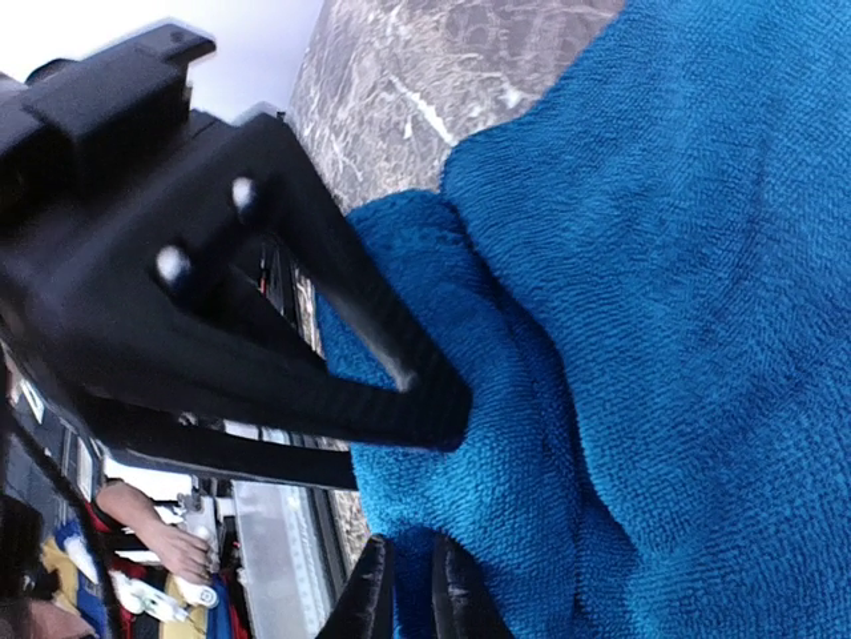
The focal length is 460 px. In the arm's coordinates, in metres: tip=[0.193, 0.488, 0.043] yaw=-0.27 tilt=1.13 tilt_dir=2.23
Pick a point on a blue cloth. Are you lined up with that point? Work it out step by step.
Blue cloth: pixel (625, 262)
Where the gripper would land if lowered vertically: (493, 533)
Gap right in the picture: about 0.040 m
Gap up in the picture: about 0.060 m
Picture right, in the arm's axes = (cos(yaw), sin(yaw)) = (cos(-0.27), sin(-0.27)) = (0.964, -0.267)
Picture up, in the arm's axes = (-sin(yaw), cos(yaw)) = (0.267, 0.964)
Move = gap right * picture right + gap up * picture up = 0.040 * (0.964, -0.267) + 0.060 * (0.267, 0.964) = (0.055, 0.047) m
Goal = tip + move = (0.193, 0.488) + (0.055, 0.047) = (0.248, 0.535) m
Distance to move = sqrt(0.055^2 + 0.047^2) = 0.072 m
Lined up (within 0.02 m)? 0.072 >= 0.02, so no
